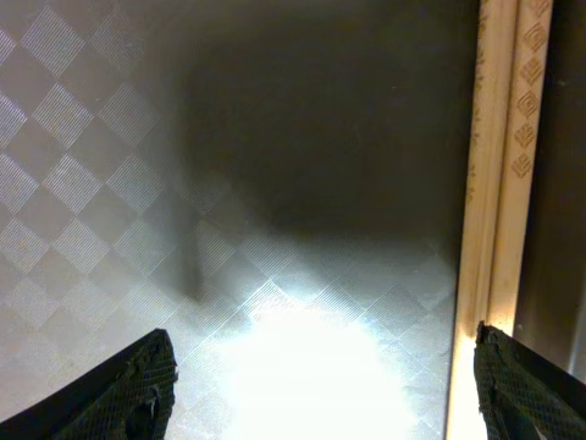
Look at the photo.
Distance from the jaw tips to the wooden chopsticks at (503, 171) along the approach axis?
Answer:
About 0.9 inches.
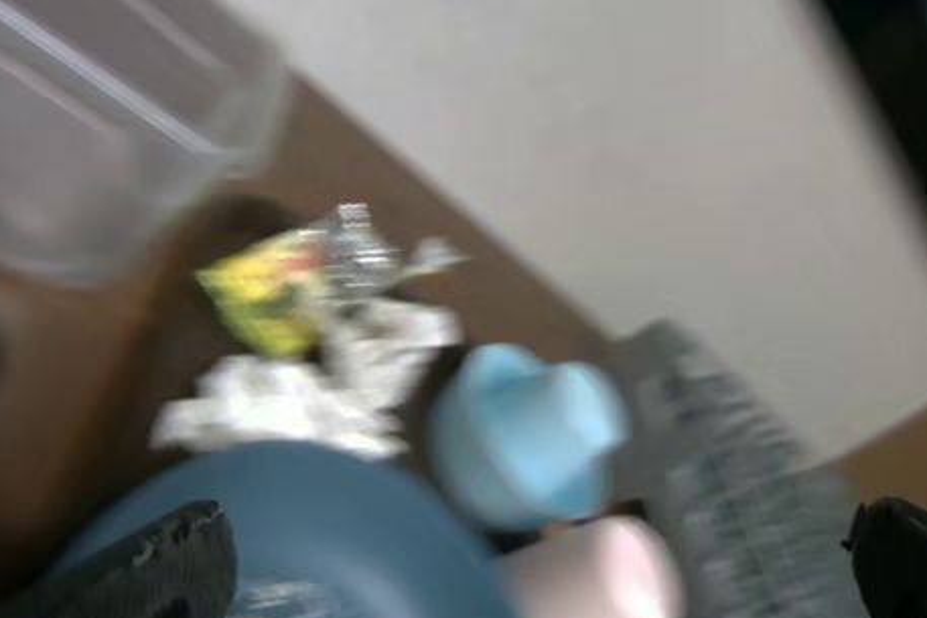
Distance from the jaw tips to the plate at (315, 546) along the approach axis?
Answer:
About 5.0 inches.
